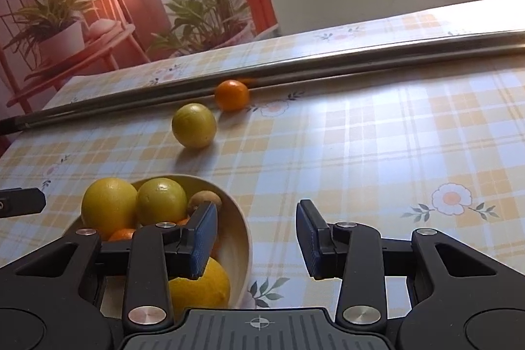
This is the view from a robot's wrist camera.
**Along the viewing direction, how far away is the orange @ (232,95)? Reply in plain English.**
Its depth is about 405 mm.

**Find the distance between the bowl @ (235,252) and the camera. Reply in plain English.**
It's about 252 mm away.

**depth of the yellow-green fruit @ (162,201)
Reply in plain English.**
It's roughly 274 mm from the lens.

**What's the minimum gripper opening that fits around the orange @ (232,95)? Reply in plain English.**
The orange @ (232,95): about 40 mm.

